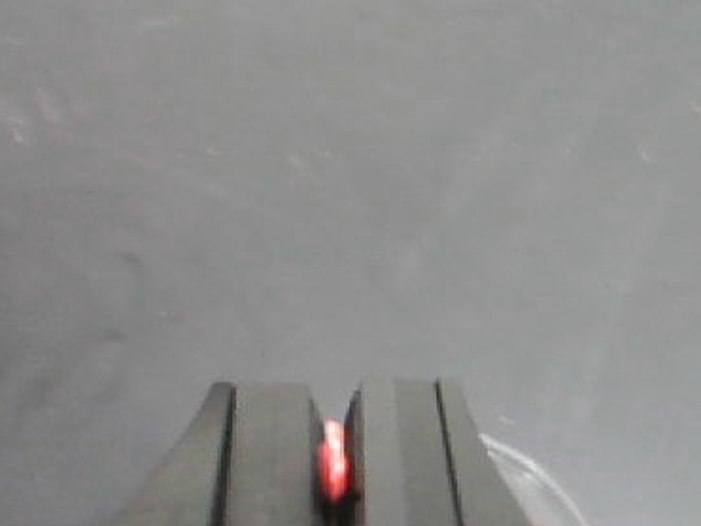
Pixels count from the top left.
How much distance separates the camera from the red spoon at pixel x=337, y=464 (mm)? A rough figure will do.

102

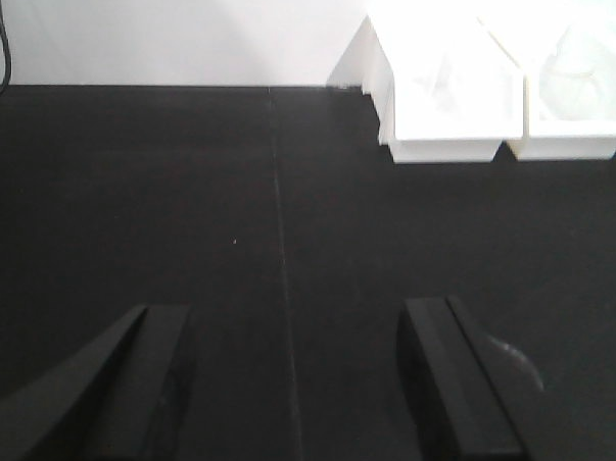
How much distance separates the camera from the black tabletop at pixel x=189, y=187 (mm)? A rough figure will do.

583

